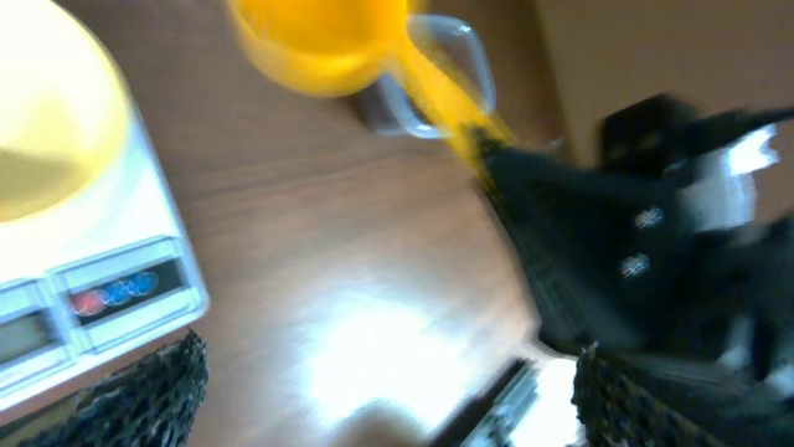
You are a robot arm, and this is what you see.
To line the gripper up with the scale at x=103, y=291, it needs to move 18 cm left.
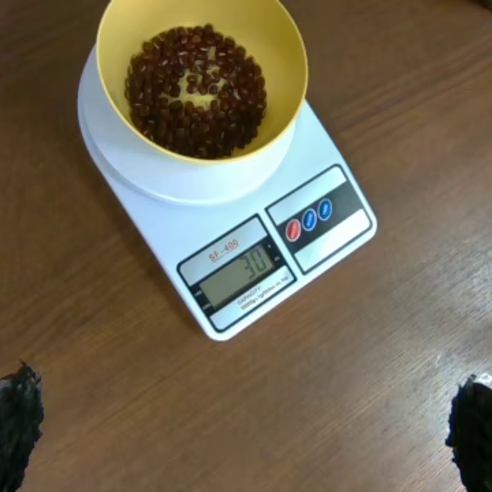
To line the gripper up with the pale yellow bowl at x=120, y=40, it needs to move 8 cm left.
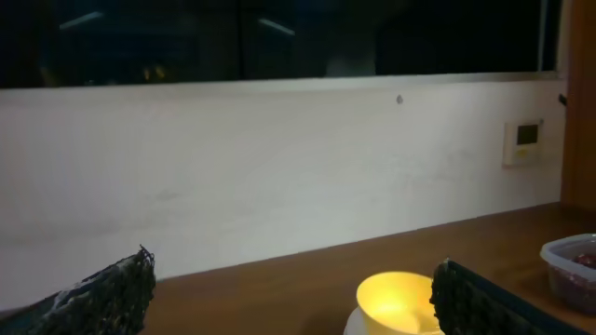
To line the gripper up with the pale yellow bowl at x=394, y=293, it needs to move 13 cm right.
